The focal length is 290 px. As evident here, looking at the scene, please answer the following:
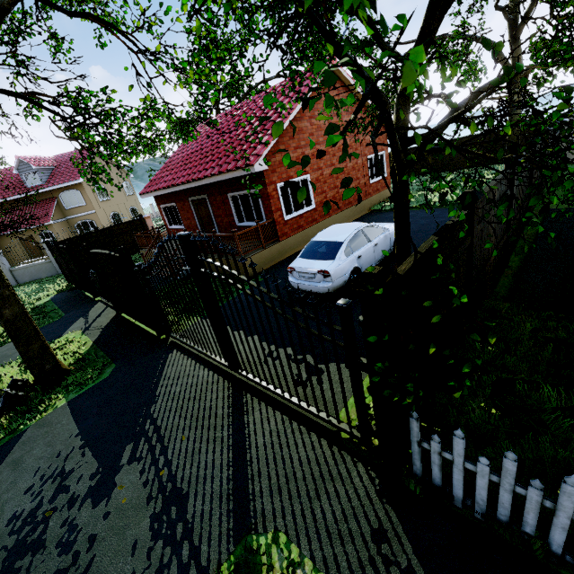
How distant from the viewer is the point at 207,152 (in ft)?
44.9

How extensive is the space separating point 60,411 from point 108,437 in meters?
1.94

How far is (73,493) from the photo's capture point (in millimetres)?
4299

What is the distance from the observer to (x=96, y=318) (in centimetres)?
1074

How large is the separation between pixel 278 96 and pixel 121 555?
14568 millimetres

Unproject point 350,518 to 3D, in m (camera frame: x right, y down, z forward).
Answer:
(0.71, 2.55, 3.17)

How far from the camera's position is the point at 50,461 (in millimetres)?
4988

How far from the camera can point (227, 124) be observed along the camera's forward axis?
1434 cm

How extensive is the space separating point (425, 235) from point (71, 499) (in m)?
11.4

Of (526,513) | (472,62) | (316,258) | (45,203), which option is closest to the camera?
(526,513)

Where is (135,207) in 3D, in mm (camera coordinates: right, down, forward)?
(-19438, -10296, 36887)

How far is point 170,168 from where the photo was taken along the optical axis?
1605 centimetres

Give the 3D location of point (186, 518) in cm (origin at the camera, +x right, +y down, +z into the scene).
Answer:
(-125, 288, 358)

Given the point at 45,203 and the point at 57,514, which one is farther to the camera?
the point at 45,203

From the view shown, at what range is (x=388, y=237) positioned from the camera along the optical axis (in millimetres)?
8799

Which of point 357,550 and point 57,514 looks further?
point 57,514

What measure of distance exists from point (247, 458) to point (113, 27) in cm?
739

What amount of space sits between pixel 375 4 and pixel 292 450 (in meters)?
4.51

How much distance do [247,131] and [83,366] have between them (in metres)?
10.4

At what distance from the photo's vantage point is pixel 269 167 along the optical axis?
1060 cm

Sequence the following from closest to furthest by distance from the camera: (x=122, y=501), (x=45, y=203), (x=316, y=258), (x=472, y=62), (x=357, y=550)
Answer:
(x=357, y=550)
(x=122, y=501)
(x=316, y=258)
(x=472, y=62)
(x=45, y=203)

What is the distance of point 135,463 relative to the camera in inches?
177

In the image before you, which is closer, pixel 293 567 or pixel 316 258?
pixel 293 567
